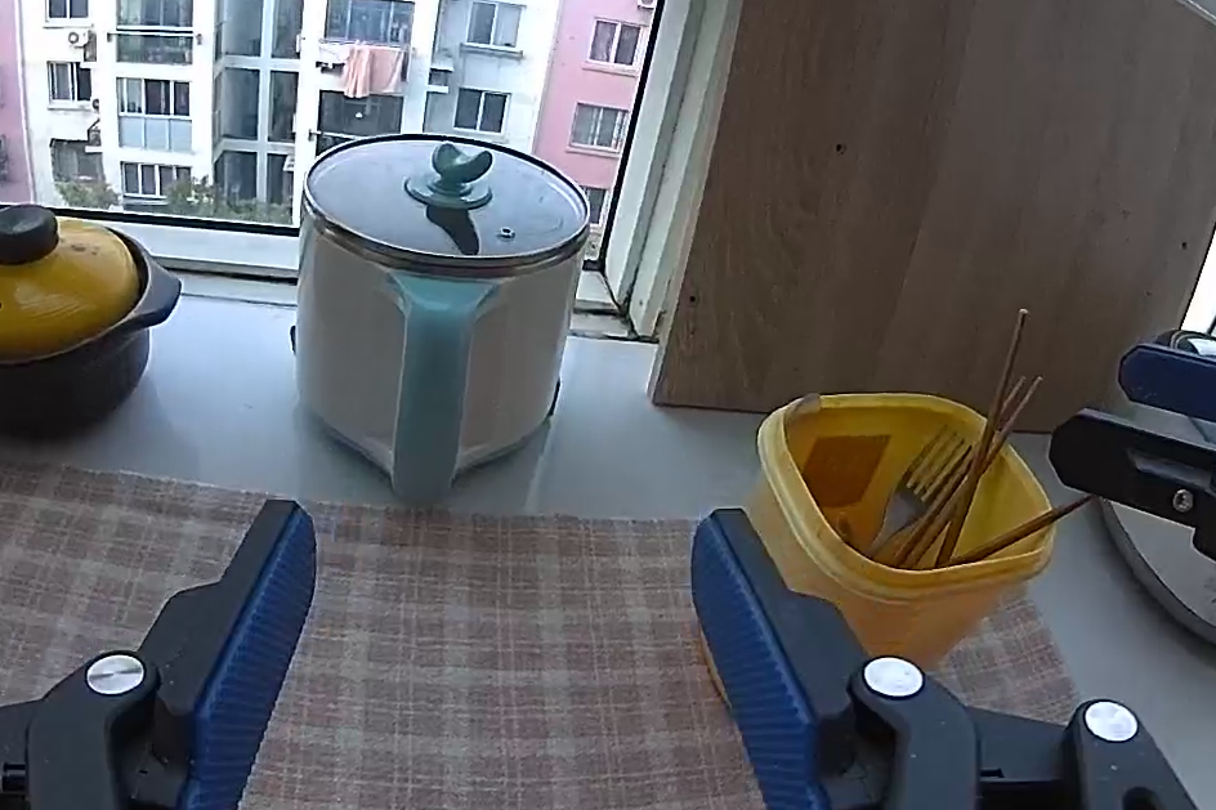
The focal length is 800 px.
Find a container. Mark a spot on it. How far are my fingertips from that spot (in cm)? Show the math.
Where the fingertips would meet: at (496, 526), depth ≈ 13.1 cm
Container: at (441, 253), depth ≈ 39.2 cm
Ahead = object depth - fingertip depth = 39.2 - 13.1 = 26.1 cm
Right of the fingertips ≈ -2.8 cm
Down from the fingertips ≈ -6.8 cm
Straight-line distance = √(ahead² + right² + down²) = √(26.1² + (-2.8)² + (-6.8)²) = 27.1 cm
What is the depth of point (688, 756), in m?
0.332
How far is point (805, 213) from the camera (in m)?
0.508
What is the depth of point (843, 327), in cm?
54.6
